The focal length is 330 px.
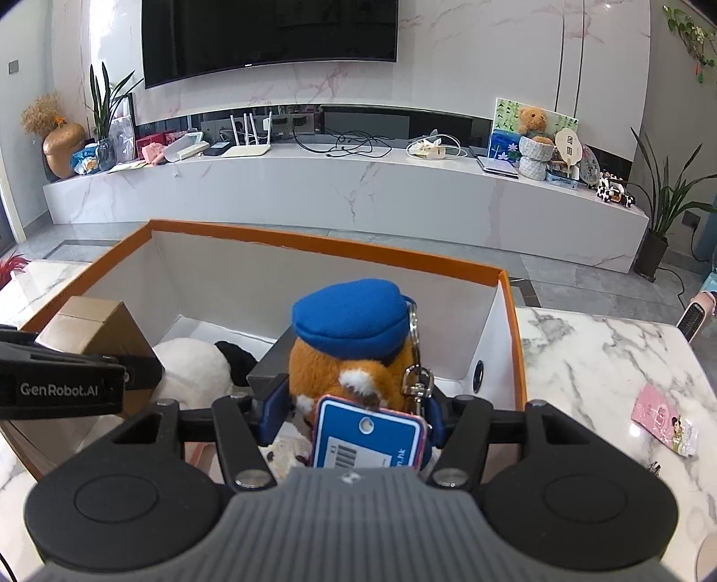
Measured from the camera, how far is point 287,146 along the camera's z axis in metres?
1.309

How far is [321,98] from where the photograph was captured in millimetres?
1253

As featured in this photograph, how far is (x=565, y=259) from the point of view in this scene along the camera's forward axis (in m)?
1.225

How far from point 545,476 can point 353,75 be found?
4.853 feet

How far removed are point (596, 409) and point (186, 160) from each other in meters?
1.585

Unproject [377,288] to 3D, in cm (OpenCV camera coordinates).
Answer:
(0.9, -0.4, 11.5)

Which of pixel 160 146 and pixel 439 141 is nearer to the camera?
pixel 439 141

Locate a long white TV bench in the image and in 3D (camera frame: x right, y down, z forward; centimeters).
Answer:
(341, 188), at (-4.1, -43.4, 123.7)

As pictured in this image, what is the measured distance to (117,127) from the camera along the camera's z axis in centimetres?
136.4

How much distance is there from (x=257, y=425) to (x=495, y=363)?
14.2 centimetres

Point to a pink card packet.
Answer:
(663, 419)

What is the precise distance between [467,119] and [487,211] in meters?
0.441

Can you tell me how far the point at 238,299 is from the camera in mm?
279

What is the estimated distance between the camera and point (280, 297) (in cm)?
26.3

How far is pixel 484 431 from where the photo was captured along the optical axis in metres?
0.075

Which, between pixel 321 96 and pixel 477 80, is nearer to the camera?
pixel 477 80

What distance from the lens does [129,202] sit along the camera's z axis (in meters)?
1.412

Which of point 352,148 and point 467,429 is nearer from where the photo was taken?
point 467,429

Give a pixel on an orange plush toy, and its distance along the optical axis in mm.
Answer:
(354,358), 105 mm

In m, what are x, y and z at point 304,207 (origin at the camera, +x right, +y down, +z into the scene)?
(-0.189, -0.383, 1.309)
